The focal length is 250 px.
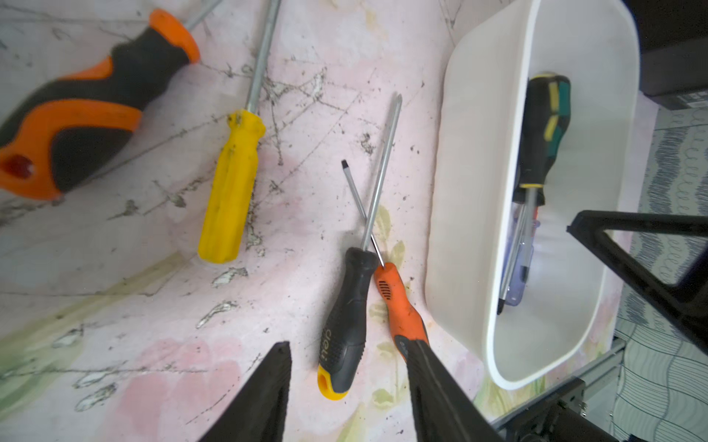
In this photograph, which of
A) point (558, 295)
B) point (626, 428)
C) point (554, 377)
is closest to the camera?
point (558, 295)

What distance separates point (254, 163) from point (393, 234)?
0.11 m

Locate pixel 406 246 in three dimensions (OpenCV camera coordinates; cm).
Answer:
(4.4, 2.3, 19.2)

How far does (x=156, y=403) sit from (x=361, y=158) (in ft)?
0.55

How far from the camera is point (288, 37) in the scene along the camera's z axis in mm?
133

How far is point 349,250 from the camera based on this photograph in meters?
0.16

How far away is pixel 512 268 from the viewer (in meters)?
0.24

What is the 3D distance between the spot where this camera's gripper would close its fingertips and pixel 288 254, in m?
0.07

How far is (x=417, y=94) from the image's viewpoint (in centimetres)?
17.8

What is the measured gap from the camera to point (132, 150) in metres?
0.11

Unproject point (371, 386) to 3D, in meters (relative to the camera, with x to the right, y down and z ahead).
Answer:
(0.017, 0.125, 0.194)

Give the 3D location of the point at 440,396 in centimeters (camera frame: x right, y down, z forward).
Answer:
(2.5, 4.7, 6.8)

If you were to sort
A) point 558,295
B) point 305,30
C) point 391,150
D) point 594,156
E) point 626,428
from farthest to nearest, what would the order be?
point 626,428 → point 558,295 → point 594,156 → point 391,150 → point 305,30

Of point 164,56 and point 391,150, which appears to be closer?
point 164,56

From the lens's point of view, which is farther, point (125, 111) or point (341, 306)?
point (341, 306)

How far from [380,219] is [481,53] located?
114 mm

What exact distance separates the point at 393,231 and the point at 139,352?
0.516ft

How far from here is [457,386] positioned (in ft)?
0.23

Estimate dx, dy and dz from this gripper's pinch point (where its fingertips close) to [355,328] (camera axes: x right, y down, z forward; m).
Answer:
(0.004, 0.013, 0.054)

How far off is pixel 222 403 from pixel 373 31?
226 mm

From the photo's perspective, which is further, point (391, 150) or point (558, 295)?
point (558, 295)

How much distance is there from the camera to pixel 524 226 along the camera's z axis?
23.8 centimetres

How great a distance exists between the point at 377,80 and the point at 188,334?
176mm

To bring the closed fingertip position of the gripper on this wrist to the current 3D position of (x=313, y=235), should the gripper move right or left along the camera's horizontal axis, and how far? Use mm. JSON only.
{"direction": "left", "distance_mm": 22}

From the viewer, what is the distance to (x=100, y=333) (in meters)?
0.11

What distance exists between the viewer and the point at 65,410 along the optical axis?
0.359 feet

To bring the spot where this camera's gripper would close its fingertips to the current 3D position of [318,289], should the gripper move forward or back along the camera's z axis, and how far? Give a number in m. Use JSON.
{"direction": "forward", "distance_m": 0.066}
